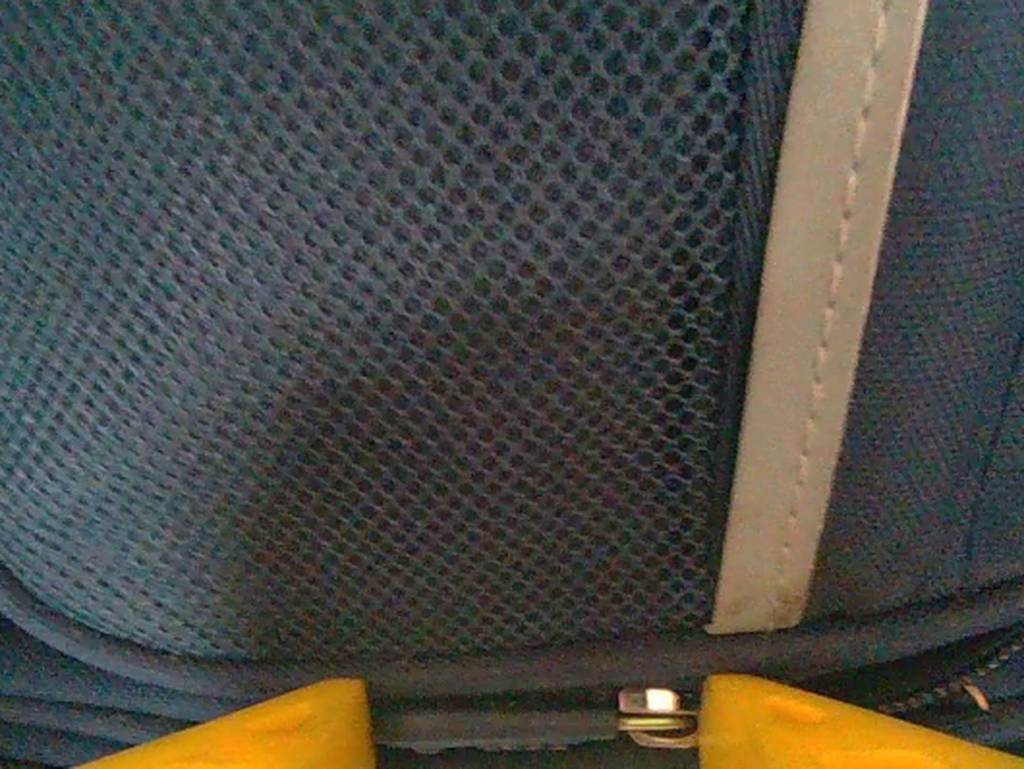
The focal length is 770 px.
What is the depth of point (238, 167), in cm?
7.5
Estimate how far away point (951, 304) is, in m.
0.079
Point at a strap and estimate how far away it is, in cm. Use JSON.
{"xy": [862, 12], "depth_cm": 6.4}
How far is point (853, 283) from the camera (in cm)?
7.4
